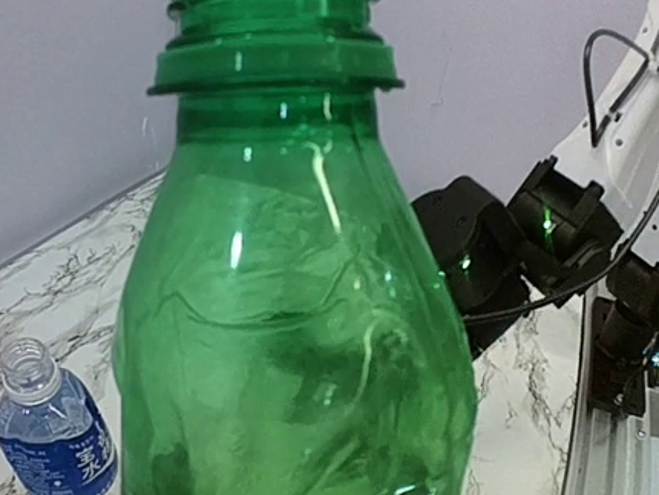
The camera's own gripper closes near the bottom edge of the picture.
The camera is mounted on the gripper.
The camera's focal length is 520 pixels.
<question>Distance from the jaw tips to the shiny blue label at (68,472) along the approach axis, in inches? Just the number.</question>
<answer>3.9</answer>
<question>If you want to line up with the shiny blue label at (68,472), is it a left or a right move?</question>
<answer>left</answer>
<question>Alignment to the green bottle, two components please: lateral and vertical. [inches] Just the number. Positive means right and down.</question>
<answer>(0.0, -2.0)</answer>
